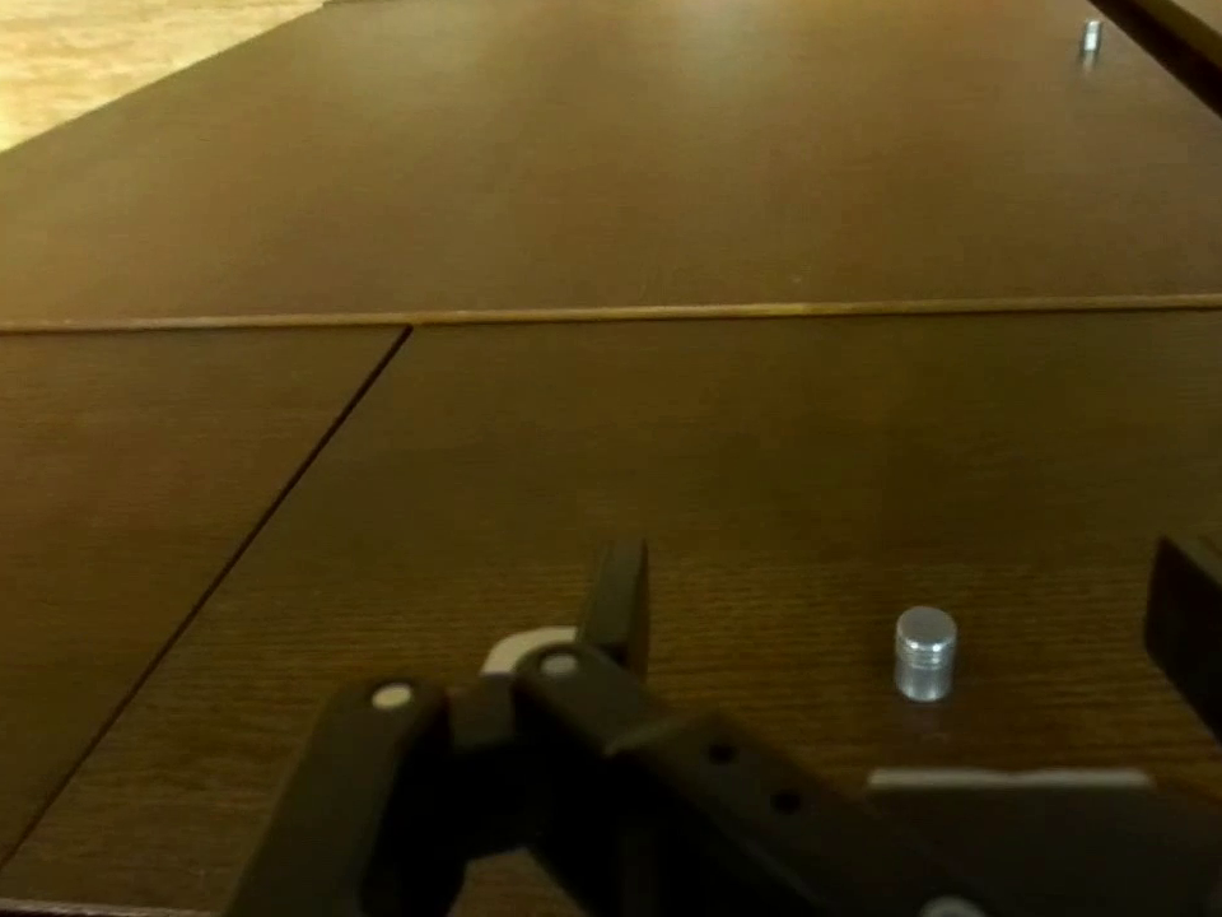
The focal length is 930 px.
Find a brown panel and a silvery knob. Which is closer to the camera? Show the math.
Brown panel: pixel (670, 167), depth ≈ 46.6 cm
Silvery knob: pixel (927, 651), depth ≈ 18.4 cm
Comparison: 18.4 < 46.6
Answer: silvery knob
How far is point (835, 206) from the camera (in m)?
0.409
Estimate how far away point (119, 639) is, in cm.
22.5
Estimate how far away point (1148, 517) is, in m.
0.231
